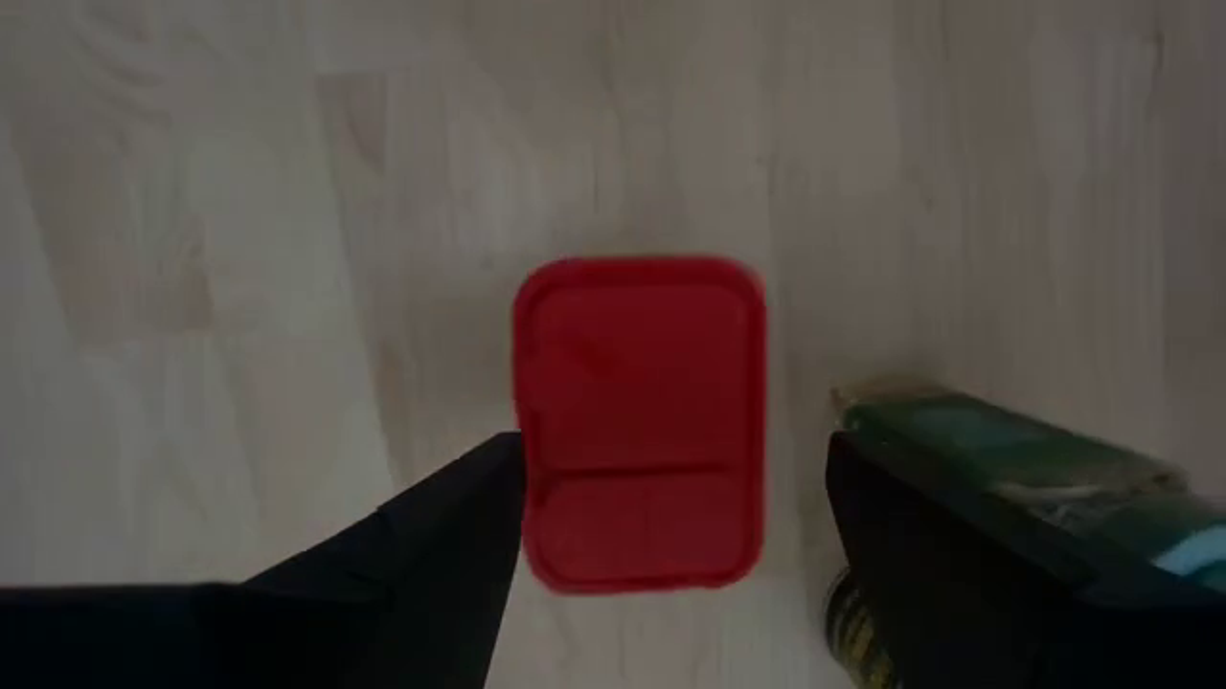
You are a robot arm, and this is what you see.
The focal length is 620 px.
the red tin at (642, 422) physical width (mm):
47
